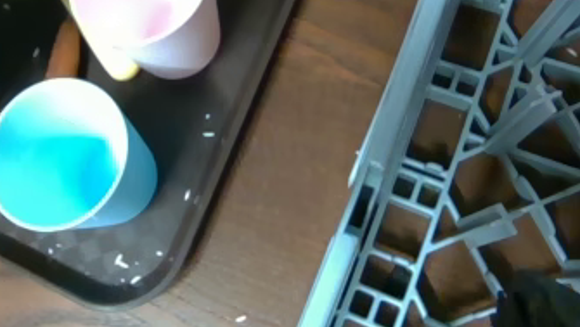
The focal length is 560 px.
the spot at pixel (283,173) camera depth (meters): 0.342
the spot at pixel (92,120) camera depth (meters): 0.302
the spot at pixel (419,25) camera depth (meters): 0.249
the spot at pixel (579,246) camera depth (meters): 0.316
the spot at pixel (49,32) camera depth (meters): 0.370
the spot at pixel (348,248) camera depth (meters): 0.232
